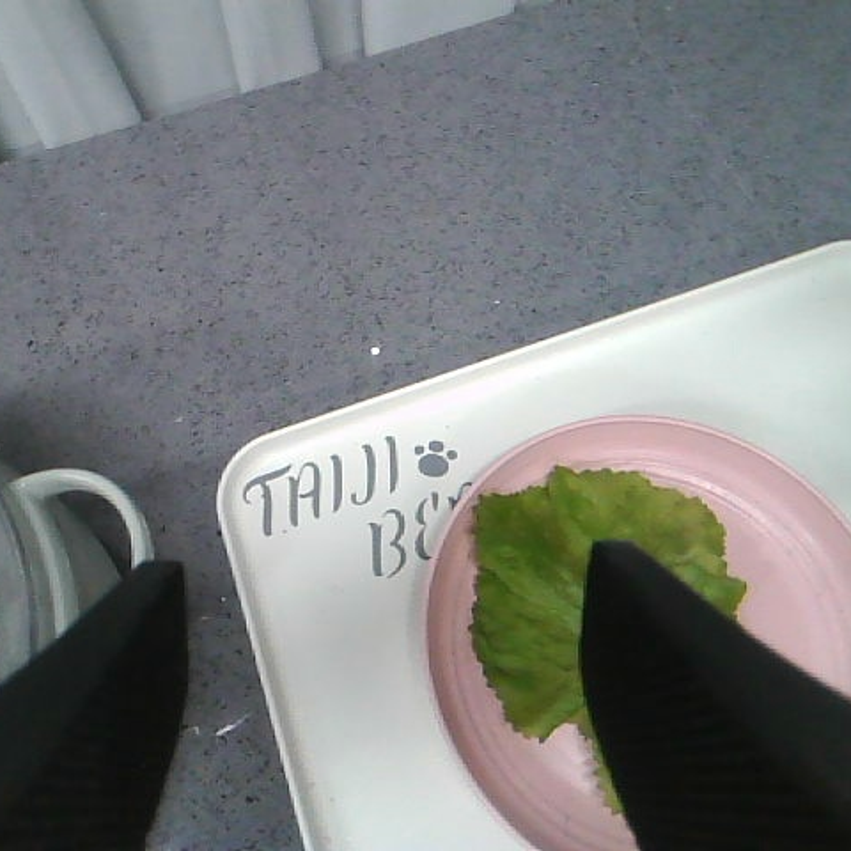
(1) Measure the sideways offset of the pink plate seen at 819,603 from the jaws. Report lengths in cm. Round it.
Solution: Right by 20 centimetres
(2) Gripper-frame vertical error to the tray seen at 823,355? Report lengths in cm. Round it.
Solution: Down by 8 centimetres
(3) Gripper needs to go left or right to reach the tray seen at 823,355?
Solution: Right
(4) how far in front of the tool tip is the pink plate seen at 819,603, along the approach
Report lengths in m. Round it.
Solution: 0.23 metres
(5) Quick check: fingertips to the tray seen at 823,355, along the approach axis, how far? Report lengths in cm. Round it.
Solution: 32 centimetres
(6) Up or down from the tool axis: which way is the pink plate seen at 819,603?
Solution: Down
